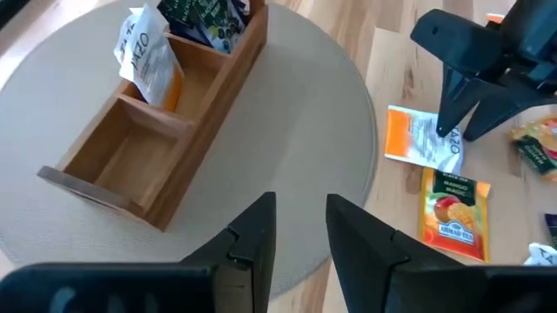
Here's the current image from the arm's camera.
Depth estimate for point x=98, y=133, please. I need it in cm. 22.2 cm.
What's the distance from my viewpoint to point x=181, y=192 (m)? 0.240 m.
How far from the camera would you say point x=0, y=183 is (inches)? 9.6 in.
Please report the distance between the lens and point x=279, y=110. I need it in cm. 29.8 cm.
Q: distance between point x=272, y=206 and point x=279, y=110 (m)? 0.216 m.
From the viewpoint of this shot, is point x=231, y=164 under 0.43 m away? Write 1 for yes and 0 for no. 1
